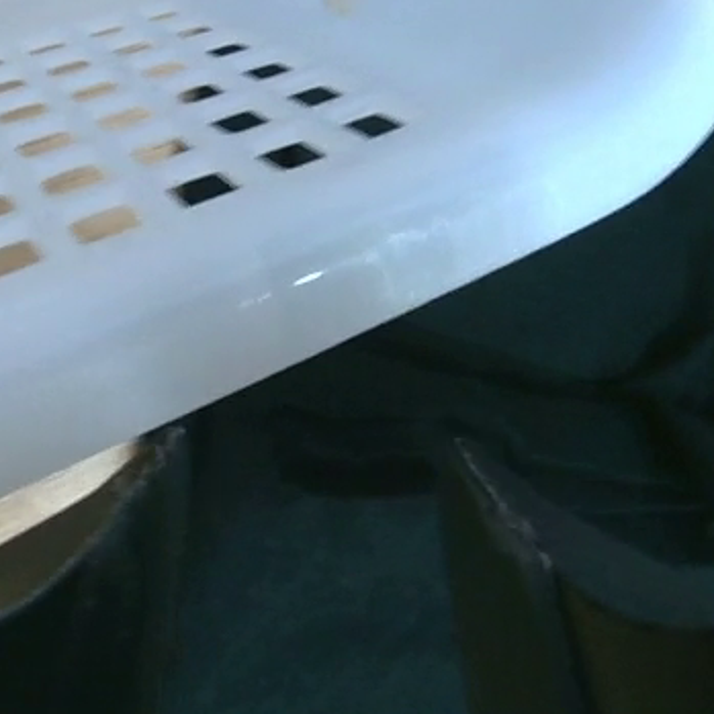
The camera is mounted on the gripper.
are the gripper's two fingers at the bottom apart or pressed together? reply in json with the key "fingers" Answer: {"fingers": "apart"}
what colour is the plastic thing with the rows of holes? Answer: white with a bluish tint
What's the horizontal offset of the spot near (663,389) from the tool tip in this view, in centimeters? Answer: Right by 10.2 centimetres
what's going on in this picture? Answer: a close-up of a pale plastic piece with a grid of square holes and a rounded corner, above a dark area with two dark gripper fingers at the bottom.
